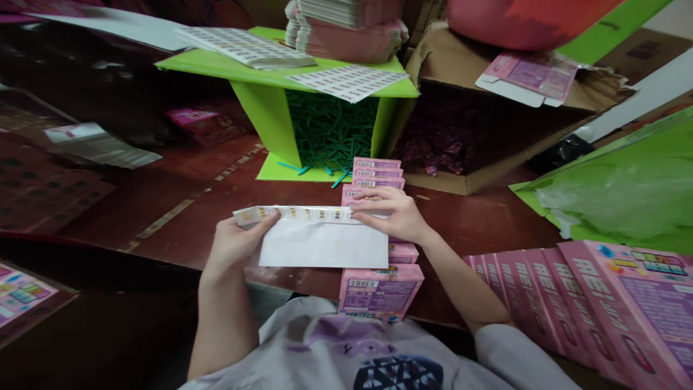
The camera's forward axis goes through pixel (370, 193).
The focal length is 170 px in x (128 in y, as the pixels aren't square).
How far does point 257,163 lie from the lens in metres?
0.61

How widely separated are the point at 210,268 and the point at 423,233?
28.6cm

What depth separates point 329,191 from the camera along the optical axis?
22.66 inches

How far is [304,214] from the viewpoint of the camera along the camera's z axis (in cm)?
26.3

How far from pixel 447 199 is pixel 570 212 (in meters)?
0.48

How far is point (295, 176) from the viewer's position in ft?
1.92

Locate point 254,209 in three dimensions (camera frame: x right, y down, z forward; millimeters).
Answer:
(-175, 32, 260)

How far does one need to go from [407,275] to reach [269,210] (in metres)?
0.26

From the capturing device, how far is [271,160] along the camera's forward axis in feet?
2.03

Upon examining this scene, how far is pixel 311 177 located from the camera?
1.944 ft

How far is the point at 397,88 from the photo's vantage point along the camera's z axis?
0.33 metres

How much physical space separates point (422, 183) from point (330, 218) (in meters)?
0.47

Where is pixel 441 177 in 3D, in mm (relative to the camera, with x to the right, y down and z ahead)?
(276, -83, 663)

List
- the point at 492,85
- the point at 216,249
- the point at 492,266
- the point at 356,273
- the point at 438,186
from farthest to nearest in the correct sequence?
the point at 438,186 → the point at 492,266 → the point at 492,85 → the point at 356,273 → the point at 216,249

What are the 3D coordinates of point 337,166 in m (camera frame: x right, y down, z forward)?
(-0.116, -0.135, 0.631)

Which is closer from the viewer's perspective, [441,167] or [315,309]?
[315,309]

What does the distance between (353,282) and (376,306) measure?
3.98 inches

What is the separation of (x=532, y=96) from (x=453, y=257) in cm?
40.6

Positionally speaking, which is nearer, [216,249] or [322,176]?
[216,249]

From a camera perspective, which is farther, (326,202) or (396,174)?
(326,202)

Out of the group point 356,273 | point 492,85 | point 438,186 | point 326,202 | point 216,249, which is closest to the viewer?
point 216,249

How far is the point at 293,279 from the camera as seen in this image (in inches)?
15.75

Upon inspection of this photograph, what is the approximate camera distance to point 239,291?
0.26 m
